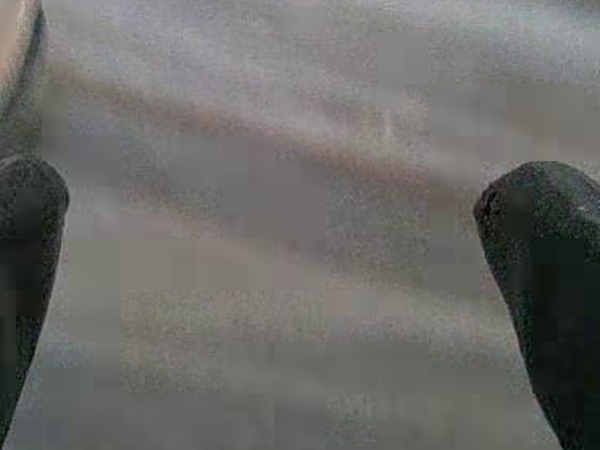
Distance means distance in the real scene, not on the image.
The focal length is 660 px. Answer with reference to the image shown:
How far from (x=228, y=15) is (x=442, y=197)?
102 millimetres

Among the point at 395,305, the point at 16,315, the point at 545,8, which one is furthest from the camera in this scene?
the point at 545,8

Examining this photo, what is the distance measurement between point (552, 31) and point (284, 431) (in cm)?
21.7

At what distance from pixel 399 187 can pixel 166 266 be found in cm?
7.6

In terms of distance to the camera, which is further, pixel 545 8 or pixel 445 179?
pixel 545 8

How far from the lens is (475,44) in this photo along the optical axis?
26.0 centimetres

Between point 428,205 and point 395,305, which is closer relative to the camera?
point 395,305

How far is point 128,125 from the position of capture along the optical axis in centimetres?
18.5

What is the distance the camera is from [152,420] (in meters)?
0.137

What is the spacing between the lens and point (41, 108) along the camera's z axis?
0.590 feet

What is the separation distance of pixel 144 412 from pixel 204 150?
0.078 meters

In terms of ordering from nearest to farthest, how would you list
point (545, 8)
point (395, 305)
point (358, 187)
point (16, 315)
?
point (16, 315) → point (395, 305) → point (358, 187) → point (545, 8)

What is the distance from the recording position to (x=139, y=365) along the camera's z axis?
142mm

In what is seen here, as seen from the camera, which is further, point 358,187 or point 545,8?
point 545,8

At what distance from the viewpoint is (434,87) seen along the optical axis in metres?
0.235

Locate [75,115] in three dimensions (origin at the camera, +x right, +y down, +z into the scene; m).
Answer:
(-0.066, -0.032, 0.182)

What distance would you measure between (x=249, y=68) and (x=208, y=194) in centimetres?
5.9

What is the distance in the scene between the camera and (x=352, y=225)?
0.604 feet

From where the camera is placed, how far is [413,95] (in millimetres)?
228

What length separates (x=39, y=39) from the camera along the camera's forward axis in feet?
0.645

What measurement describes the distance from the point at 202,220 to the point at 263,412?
5.2 centimetres

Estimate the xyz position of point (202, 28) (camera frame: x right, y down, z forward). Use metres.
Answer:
(-0.035, -0.070, 0.222)

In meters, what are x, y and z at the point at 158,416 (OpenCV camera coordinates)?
(-0.030, 0.040, 0.137)
